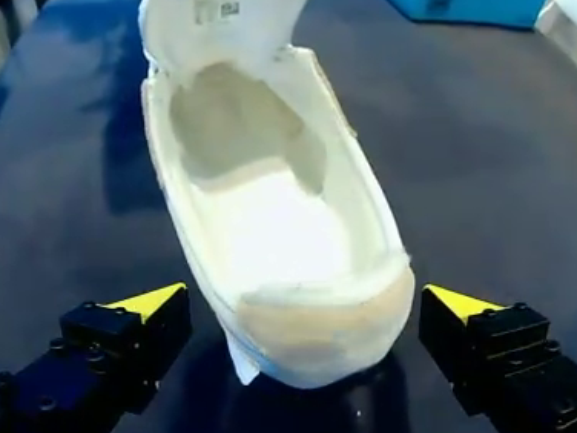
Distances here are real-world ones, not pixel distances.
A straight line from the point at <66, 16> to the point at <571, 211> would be thirty inches long.
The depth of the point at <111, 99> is eleven inches.
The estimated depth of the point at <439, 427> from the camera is six inches.
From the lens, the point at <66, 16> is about fifteen inches away.
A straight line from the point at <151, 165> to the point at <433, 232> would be nine inches long.
